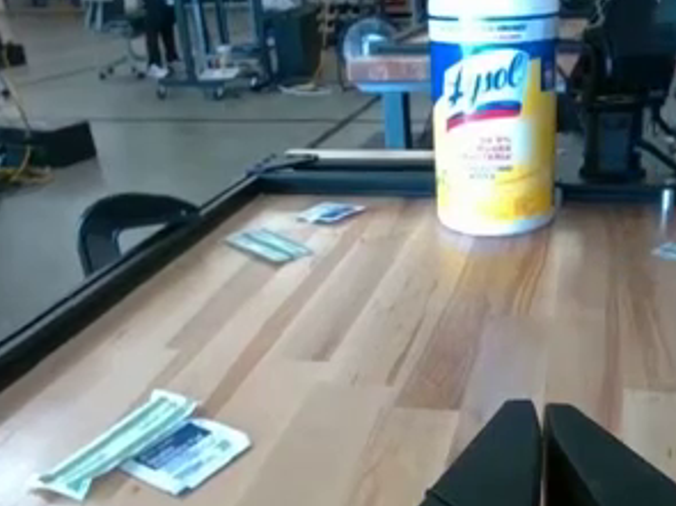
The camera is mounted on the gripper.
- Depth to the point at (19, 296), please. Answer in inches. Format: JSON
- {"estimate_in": 107.9}
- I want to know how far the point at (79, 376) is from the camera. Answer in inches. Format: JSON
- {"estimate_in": 19.1}
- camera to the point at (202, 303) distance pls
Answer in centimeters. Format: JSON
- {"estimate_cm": 56.8}
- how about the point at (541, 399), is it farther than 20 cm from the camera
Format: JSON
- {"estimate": true}
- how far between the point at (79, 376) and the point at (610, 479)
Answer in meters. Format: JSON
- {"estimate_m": 0.453}
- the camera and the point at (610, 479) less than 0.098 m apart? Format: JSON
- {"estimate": true}
